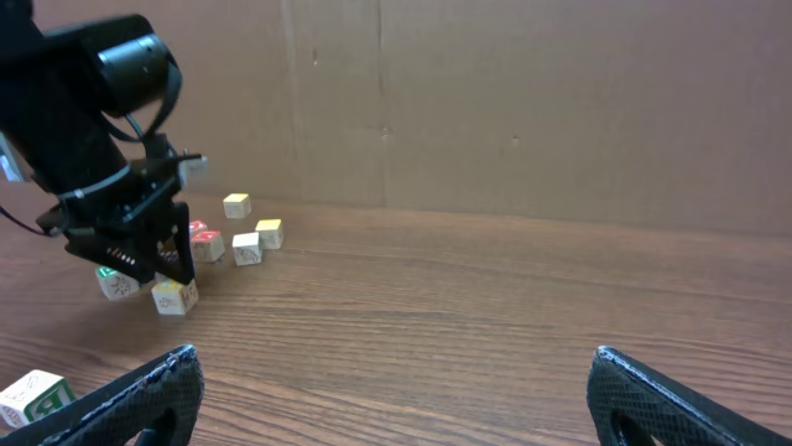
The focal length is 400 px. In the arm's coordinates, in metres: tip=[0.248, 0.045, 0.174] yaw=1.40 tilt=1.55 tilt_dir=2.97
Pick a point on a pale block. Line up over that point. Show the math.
Pale block: pixel (37, 395)
Spot straight below the gripper: below the picture
Gap right in the picture: about -0.256 m
Gap up in the picture: about 0.129 m
Picture right, in the arm's axes = (cos(yaw), sin(yaw)) = (cos(1.40), sin(1.40)) = (0.170, 0.985)
Picture up, in the arm's axes = (-sin(yaw), cos(yaw)) = (-0.985, 0.170)
Move = gap right * picture right + gap up * picture up = -0.256 * (0.170, 0.985) + 0.129 * (-0.985, 0.170) = (-0.171, -0.230) m
Goal = tip + move = (0.248, 0.045) + (-0.171, -0.230) = (0.077, -0.185) m
Length of the move = sqrt((-0.171)^2 + (-0.230)^2) = 0.287 m
Already lined up (within 0.02 m)? 0.287 >= 0.02, so no
